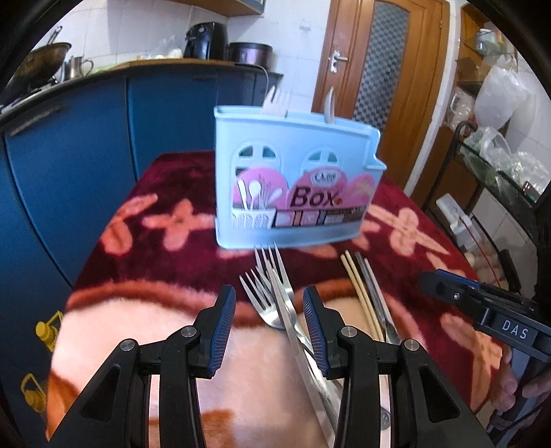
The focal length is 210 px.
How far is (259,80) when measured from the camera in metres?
1.041

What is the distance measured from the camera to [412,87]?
0.947 meters

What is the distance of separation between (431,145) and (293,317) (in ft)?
5.174

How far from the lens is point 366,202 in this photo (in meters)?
0.241

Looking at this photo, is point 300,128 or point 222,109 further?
point 222,109

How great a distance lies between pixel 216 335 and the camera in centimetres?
8.1

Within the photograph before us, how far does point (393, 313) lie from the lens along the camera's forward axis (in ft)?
0.590

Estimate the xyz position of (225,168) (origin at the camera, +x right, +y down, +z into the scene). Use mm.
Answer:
(-40, -59, 175)

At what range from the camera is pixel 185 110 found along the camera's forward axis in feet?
2.156

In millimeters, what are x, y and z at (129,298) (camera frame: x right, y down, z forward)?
(-126, 55, 153)

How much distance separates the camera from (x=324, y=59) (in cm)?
105.0

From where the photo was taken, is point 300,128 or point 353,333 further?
point 300,128

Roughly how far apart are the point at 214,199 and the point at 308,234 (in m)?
0.148

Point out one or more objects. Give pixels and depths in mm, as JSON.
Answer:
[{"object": "wooden door", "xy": [389, 76], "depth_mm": 972}, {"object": "light blue utensil box", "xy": [292, 185], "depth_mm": 193}]

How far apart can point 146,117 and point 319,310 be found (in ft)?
2.341

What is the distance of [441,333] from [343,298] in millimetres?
129

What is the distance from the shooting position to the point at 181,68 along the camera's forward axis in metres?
0.516

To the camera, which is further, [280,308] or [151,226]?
[151,226]
